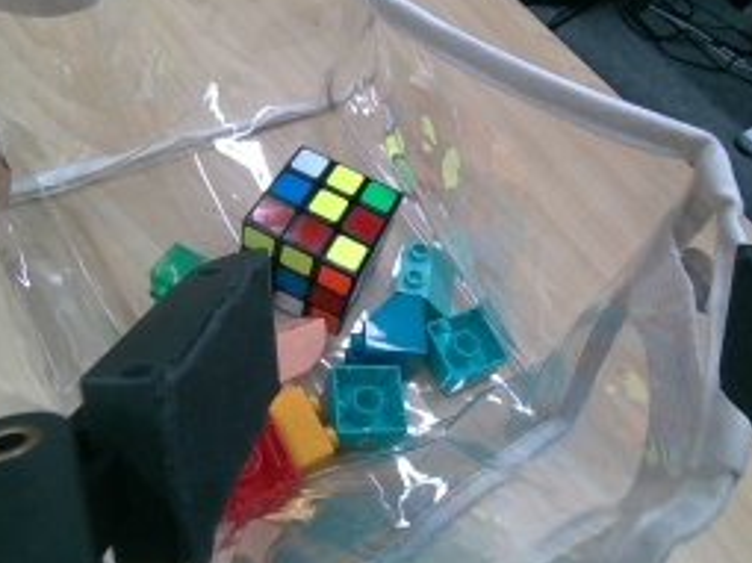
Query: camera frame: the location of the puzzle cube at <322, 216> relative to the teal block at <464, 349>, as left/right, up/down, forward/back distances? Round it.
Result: left by 6 cm / up by 7 cm / back by 3 cm
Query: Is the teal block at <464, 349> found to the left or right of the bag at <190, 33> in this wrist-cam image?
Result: right
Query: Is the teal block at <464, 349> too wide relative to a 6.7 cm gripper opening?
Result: no
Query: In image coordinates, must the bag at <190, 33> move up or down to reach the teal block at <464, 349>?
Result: down
